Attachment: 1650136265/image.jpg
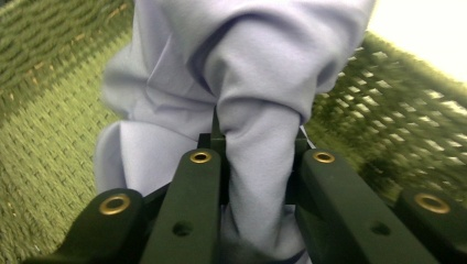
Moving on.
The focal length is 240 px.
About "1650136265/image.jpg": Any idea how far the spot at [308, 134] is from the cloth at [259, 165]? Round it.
about 16 cm
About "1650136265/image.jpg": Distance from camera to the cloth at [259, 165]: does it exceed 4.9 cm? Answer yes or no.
yes
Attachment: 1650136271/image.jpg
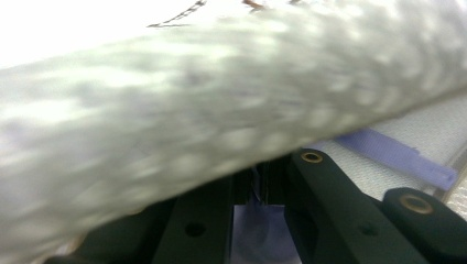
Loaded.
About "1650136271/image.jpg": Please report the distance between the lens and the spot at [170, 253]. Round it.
about 4 cm
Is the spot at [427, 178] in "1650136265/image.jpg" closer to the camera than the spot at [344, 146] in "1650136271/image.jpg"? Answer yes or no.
no
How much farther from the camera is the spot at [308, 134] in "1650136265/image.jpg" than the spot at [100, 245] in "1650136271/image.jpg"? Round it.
18 cm
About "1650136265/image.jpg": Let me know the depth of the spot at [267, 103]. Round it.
about 8 cm
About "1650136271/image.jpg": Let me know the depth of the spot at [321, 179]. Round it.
about 7 cm
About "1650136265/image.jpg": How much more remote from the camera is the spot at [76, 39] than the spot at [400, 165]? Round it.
about 10 cm
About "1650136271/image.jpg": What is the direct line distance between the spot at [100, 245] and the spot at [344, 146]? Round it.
about 12 cm
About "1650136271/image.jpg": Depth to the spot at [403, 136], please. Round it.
about 13 cm
